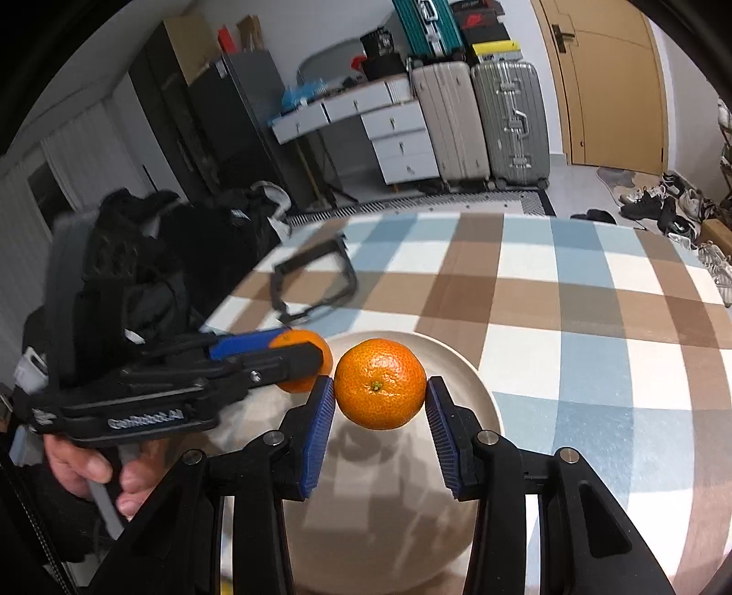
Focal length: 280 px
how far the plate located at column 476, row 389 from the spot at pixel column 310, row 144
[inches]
87.9 in.
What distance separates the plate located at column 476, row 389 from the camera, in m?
0.170 m.
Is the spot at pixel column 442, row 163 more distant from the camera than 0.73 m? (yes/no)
Yes.
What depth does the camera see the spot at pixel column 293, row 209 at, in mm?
1863 mm.
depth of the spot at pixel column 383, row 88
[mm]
1141 mm.
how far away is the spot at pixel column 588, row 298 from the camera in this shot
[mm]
209 mm.
